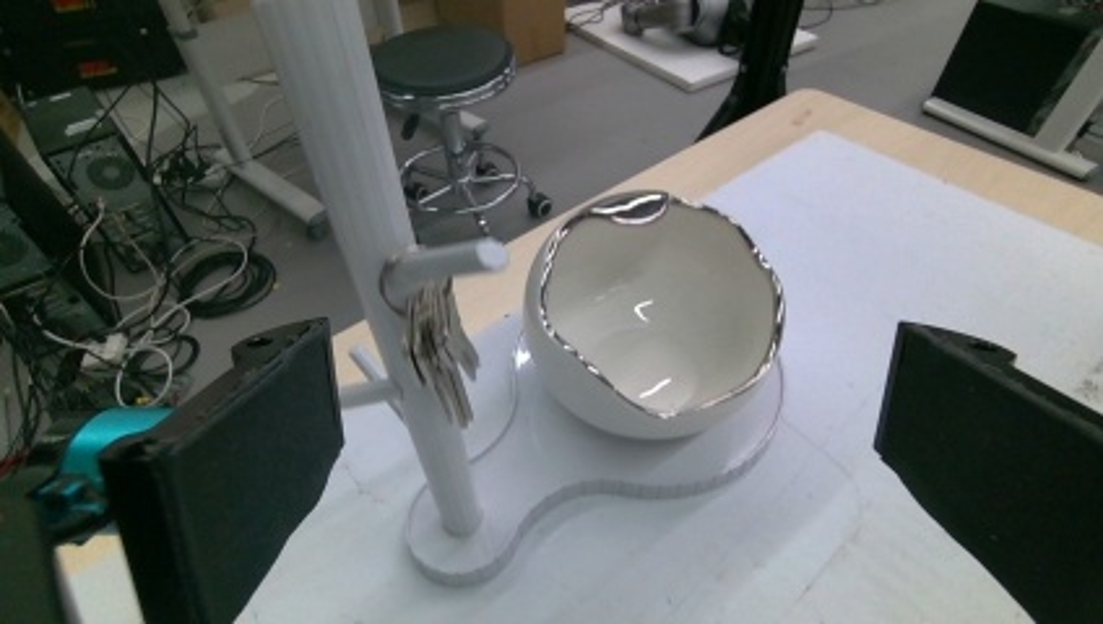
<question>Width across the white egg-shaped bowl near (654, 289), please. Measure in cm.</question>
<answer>Roughly 13.1 cm.</answer>
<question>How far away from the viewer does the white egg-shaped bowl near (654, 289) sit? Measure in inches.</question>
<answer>Roughly 13.6 in.</answer>
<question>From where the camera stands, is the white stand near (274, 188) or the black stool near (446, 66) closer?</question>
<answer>The black stool.</answer>
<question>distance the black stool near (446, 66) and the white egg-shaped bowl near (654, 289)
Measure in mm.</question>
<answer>Roughly 965 mm.</answer>
